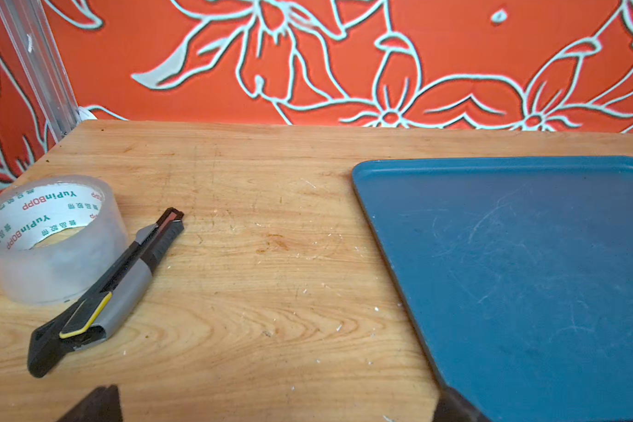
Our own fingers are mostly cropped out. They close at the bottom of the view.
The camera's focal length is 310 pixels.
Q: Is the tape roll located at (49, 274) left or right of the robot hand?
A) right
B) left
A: B)
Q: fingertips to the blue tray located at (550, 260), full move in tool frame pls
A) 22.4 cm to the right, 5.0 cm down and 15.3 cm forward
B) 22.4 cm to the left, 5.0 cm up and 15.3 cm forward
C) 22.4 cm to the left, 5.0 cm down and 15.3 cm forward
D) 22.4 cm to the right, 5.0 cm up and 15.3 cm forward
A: A)
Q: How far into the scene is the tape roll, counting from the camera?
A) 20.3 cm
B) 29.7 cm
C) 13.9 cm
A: A)
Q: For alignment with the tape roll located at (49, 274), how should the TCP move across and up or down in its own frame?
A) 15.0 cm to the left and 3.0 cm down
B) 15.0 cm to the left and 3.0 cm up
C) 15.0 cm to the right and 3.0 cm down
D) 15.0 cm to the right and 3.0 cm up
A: A)
